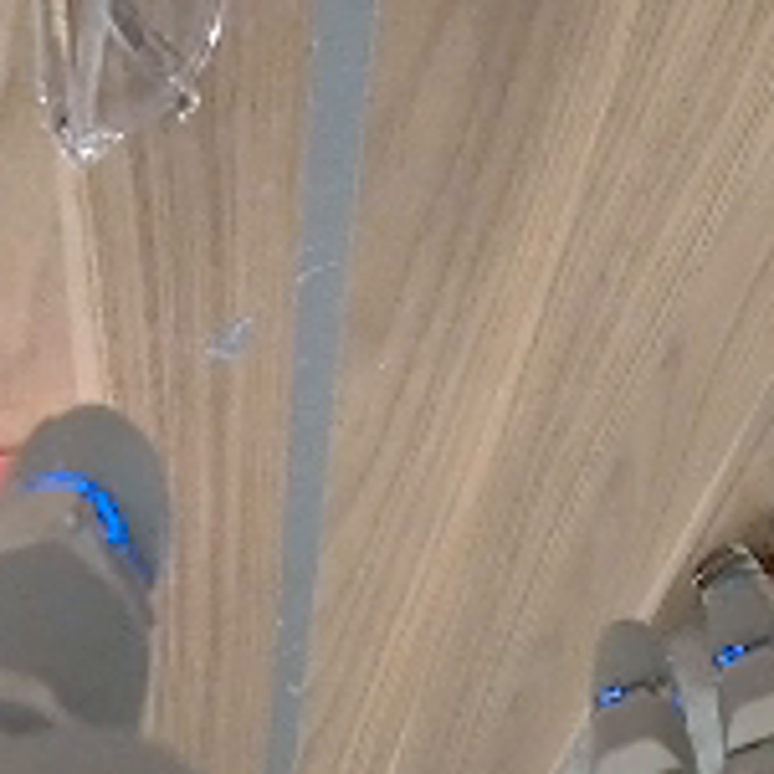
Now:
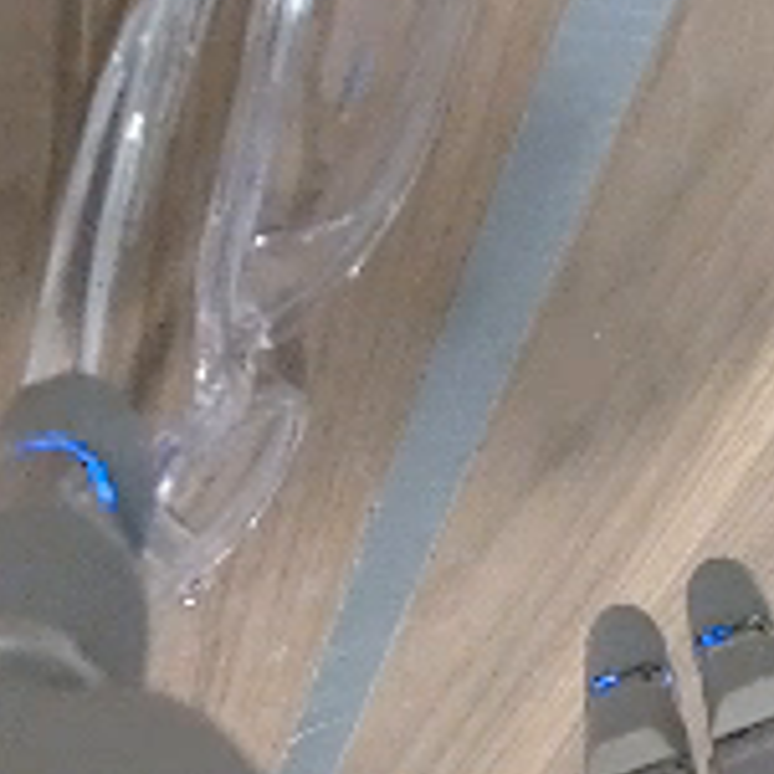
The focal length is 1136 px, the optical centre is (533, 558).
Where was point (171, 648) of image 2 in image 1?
[184, 172]
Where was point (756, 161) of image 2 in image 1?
out of view
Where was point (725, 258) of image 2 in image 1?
out of view
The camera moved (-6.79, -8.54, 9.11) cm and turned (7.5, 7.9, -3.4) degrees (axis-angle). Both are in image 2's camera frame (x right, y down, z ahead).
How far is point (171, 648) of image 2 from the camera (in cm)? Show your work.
Match in image 1: (184, 172)
Lens distortion: small, but non-square pixels can throw off triangulation
Depth ≈ 23.7 cm
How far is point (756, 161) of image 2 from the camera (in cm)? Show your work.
Match in image 1: out of view, so can't triangulate
Depth ≈ 20.7 cm
